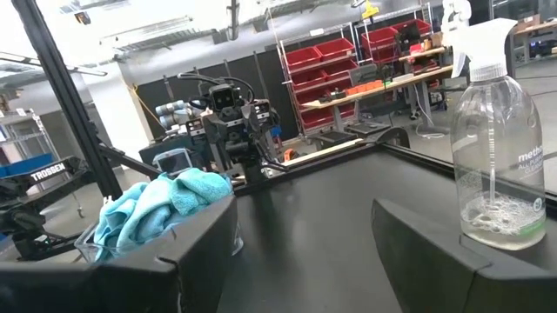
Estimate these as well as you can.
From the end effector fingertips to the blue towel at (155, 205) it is 15 inches.
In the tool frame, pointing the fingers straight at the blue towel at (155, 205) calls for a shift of 8 inches to the left and 7 inches down.
